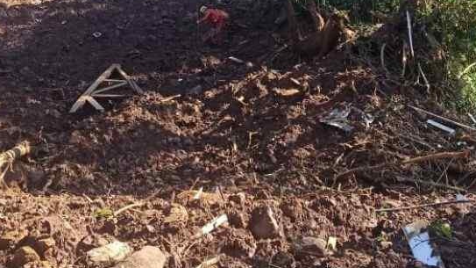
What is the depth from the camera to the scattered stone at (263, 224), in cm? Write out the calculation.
Edge pixels: (265, 205), (265, 239)
True size across the line of sight ~ 24.6 cm
Apparent size = 239 - 205 = 34 px
Focal length ~ 720 px
Depth = focal length * true size / apparent size = 720 * 24.6 / 34 = 520.9 cm
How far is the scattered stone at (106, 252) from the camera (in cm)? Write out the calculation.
Edge pixels: (88, 261), (130, 245)
True size across the line of sight ~ 29.5 cm
Apparent size = sqrt((130 - 88)**2 + (261 - 245)**2) = 45 px
Depth = focal length * true size / apparent size = 720 * 29.5 / 45 = 472.0 cm
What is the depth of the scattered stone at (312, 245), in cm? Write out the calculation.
Edge pixels: (294, 245), (330, 248)
True size across the line of sight ~ 24.2 cm
Apparent size = sqrt((330 - 294)**2 + (248 - 245)**2) = 36 px
Depth = focal length * true size / apparent size = 720 * 24.2 / 36 = 484.0 cm
